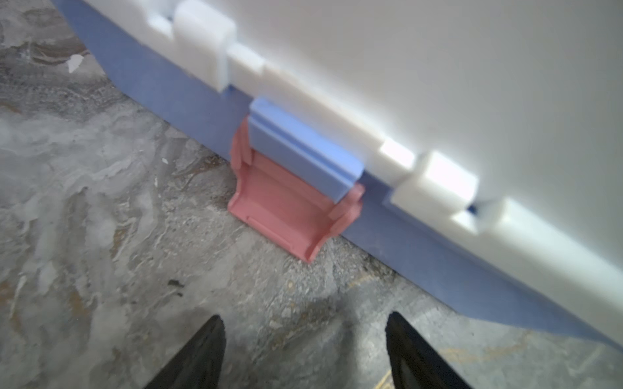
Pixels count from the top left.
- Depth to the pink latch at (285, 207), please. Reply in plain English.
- I'd estimate 9.6 centimeters.
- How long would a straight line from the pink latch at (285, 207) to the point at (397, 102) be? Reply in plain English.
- Roughly 5.9 centimeters.
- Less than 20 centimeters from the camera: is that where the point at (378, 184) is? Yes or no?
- Yes.
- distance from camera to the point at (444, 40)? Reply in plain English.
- 4.3 centimeters or so.
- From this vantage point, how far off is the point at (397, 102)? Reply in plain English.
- Maybe 5.3 centimeters.
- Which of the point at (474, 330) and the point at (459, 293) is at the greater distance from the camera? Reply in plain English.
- That would be the point at (474, 330).
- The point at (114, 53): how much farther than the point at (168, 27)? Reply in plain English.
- Roughly 3.3 centimeters farther from the camera.
